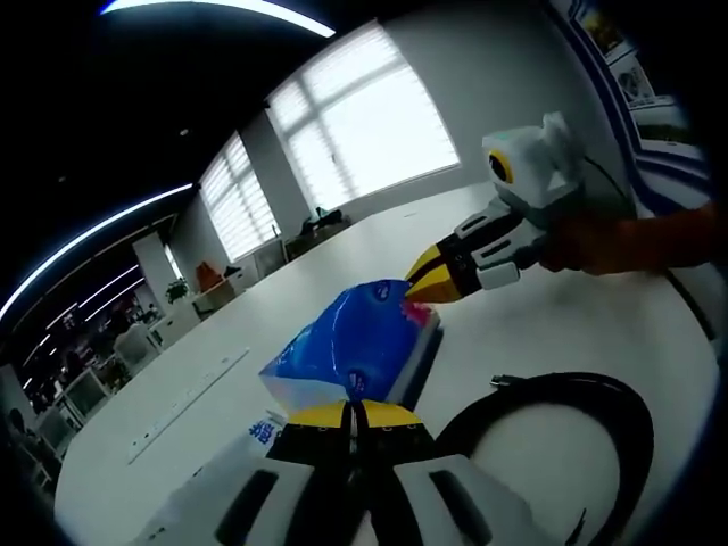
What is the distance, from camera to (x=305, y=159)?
8.174 ft

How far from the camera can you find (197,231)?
14.165 feet

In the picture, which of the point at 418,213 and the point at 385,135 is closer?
the point at 418,213

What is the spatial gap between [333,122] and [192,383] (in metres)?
2.62

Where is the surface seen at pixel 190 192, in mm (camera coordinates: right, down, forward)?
(-3557, -2012, 3835)

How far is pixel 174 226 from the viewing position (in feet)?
15.03

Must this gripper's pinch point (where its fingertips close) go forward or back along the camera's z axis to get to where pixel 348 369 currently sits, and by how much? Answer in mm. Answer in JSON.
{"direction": "forward", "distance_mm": 22}

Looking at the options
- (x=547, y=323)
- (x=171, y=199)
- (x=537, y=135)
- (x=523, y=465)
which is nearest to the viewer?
(x=523, y=465)

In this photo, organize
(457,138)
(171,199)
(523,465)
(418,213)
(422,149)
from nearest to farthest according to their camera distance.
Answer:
(523,465), (418,213), (457,138), (422,149), (171,199)

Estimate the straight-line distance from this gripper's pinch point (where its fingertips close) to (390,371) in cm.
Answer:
4.3

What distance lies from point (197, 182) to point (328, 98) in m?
3.39

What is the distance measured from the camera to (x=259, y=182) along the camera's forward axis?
9.643ft

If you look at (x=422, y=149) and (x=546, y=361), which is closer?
(x=546, y=361)

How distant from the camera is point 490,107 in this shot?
1.30 m

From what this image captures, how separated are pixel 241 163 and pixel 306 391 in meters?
3.87

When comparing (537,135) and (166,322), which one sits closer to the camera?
(537,135)

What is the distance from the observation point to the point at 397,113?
1.77 m

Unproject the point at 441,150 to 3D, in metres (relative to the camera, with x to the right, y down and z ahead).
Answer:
(0.717, -1.215, 1.785)

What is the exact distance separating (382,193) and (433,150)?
2.195 ft

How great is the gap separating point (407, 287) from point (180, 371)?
0.52m

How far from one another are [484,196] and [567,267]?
2.657 feet

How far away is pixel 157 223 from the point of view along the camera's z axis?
383.5 centimetres

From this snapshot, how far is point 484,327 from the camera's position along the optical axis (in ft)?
0.65

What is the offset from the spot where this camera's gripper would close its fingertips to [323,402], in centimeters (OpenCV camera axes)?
(-2.1, 2.3, 1.9)

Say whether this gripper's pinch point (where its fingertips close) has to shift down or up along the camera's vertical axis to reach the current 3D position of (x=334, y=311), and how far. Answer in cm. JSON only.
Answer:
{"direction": "up", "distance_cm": 3.3}

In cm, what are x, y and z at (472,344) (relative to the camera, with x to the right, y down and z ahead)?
(9.6, 4.7, 18.7)

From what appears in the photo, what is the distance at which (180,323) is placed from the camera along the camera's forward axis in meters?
2.43
